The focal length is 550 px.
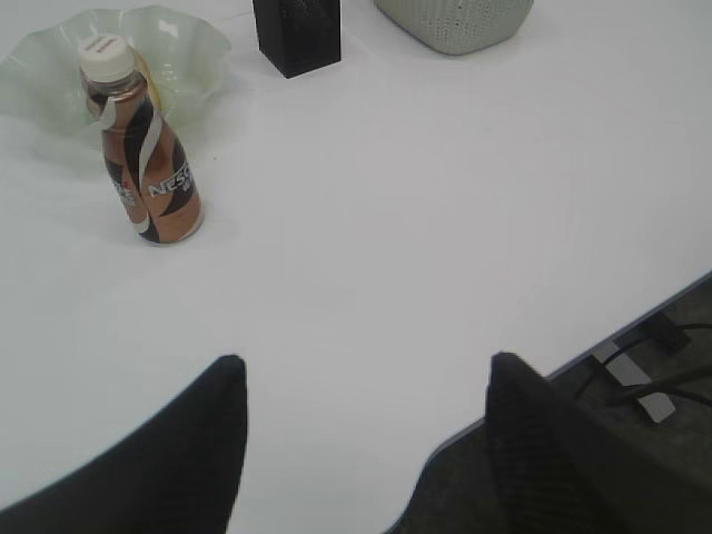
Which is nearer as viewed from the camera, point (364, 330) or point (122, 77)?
point (122, 77)

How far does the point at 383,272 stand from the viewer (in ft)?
1.452

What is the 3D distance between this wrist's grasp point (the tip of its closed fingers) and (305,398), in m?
0.268

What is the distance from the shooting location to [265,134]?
0.552 meters

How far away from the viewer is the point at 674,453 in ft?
3.460

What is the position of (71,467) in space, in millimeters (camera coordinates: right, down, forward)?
(-179, 137, 347)

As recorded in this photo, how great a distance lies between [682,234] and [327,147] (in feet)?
1.068

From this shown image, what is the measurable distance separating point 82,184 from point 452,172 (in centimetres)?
34.1

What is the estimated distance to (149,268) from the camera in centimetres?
44.4

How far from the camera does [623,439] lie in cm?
8.4

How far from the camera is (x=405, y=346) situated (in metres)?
0.401

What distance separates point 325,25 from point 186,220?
11.02 inches

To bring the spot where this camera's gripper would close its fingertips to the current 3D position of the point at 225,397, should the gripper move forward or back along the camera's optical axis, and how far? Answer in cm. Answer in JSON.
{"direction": "back", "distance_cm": 2.0}

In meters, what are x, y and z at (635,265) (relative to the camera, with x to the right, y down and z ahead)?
(0.227, 0.013, 0.449)

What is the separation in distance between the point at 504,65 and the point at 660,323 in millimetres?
863

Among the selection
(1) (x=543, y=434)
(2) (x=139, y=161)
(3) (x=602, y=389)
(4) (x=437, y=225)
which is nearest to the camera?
(1) (x=543, y=434)

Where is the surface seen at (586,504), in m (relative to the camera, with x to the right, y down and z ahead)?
(0.030, 0.033, 0.072)

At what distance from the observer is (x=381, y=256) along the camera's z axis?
453 mm

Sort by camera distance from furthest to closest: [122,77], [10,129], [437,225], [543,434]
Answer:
[10,129] > [437,225] > [122,77] > [543,434]

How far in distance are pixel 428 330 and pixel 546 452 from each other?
325mm

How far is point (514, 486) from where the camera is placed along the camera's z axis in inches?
4.00

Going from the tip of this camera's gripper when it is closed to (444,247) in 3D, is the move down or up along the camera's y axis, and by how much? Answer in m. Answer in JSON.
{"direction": "up", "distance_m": 0.033}

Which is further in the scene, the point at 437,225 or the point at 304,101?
the point at 304,101

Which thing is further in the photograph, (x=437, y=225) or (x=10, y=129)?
(x=10, y=129)

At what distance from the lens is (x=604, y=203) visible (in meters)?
0.492

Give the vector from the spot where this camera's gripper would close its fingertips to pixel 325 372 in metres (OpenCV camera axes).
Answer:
(-0.025, 0.055, 0.268)

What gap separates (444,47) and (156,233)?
1.275 ft
